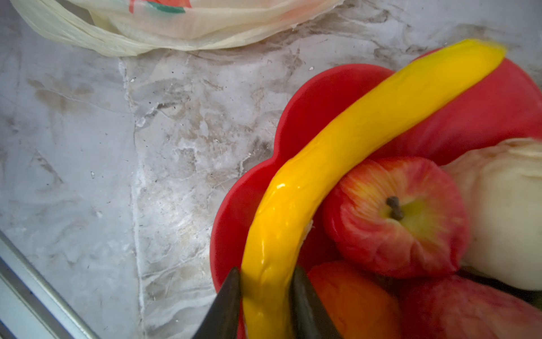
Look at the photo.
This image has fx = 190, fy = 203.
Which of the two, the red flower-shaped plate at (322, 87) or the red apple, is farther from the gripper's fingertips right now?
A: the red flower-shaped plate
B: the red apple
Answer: A: the red flower-shaped plate
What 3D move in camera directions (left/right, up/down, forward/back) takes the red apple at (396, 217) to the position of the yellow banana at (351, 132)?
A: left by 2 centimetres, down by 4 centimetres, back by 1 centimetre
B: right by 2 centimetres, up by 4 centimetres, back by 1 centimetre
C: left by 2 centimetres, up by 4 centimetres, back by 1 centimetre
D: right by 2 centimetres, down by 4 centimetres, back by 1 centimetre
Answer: C: left by 2 centimetres, up by 4 centimetres, back by 1 centimetre
